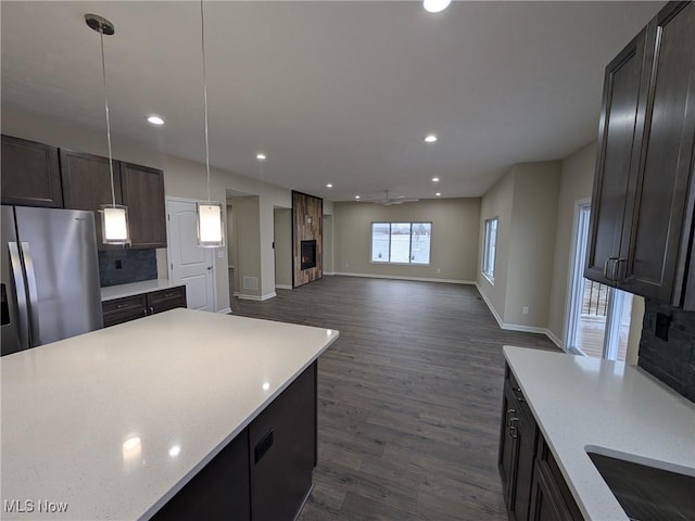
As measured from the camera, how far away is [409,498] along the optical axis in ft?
5.62

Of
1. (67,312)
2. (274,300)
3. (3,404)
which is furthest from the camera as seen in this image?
(274,300)

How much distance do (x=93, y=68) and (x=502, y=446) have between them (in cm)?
381

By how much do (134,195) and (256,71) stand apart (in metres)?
2.34

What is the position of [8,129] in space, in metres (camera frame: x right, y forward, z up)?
(-3.22, 2.66, 1.24)

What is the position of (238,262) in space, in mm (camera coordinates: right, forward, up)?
(-2584, 6633, -39)

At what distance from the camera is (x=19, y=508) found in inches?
25.2

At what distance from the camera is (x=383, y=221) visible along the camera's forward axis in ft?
31.0

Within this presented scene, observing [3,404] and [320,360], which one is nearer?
[3,404]

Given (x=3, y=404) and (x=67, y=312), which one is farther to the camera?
(x=67, y=312)

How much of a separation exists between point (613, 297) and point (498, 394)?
58.9 inches

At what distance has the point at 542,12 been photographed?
1.41 metres

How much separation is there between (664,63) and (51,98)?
13.2 feet

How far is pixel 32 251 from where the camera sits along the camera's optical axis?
6.82 feet

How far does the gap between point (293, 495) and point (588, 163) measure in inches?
171

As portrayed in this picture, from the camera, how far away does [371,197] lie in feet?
27.2

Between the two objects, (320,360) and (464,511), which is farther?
(320,360)

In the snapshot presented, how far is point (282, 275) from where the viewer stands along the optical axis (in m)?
7.69

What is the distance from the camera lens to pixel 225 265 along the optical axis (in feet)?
17.1

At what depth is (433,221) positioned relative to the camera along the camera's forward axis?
8922 millimetres

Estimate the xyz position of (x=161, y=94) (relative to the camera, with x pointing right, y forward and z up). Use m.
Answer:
(-1.55, 2.33, 1.38)

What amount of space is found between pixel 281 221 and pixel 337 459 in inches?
250

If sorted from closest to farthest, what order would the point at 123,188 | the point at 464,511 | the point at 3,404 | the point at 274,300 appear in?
the point at 3,404 < the point at 464,511 < the point at 123,188 < the point at 274,300
